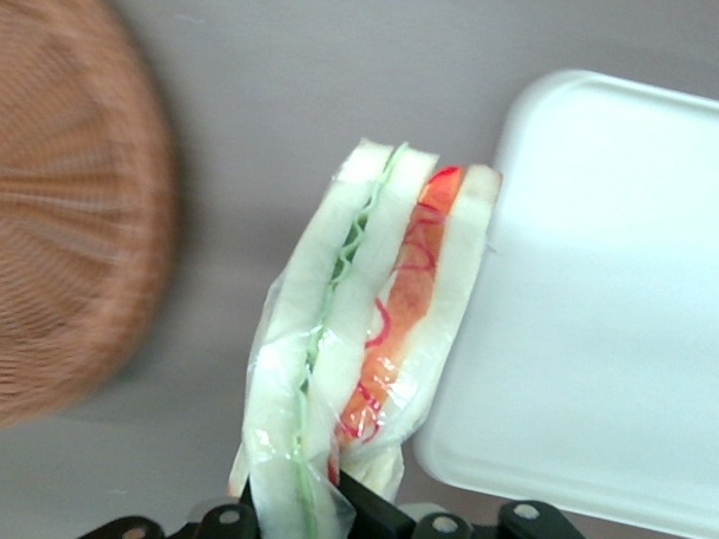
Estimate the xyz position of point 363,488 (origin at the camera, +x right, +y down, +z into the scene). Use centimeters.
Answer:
(0.1, 5.2, 12.6)

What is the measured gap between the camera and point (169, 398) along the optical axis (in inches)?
14.28

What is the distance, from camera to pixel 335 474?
0.12m

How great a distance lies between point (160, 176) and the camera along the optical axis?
288 millimetres

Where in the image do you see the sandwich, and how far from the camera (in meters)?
[362,365], 0.134 meters

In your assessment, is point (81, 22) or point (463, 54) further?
point (463, 54)

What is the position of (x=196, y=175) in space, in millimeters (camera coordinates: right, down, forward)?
(-98, -56, 324)

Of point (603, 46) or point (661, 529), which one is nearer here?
point (603, 46)

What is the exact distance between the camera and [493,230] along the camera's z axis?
0.33m

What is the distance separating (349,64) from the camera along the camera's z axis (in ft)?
1.01

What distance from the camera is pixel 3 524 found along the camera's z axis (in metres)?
0.40

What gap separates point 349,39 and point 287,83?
42 millimetres

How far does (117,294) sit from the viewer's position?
308mm

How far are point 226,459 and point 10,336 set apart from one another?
0.17 metres

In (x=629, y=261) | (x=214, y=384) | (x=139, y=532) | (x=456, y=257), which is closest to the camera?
(x=139, y=532)

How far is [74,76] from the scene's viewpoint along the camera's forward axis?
0.974ft

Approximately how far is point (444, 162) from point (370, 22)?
0.284 ft

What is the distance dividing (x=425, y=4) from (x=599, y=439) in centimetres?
29.4
